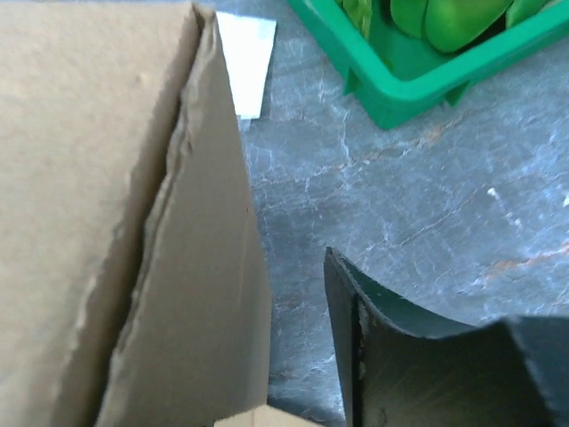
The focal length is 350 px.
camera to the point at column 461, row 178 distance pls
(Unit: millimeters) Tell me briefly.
About 234 millimetres.

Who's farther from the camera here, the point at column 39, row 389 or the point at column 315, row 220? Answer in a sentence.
I think the point at column 315, row 220.

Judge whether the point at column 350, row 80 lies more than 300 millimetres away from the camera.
no

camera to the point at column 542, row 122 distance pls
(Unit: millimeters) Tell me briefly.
Around 241 millimetres.

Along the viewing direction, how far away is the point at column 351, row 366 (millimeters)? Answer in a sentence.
The depth is 83 millimetres.

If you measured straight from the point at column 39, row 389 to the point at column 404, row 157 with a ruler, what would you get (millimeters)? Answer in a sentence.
It's about 242 millimetres.

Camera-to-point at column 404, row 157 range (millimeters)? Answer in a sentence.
The depth is 241 millimetres.

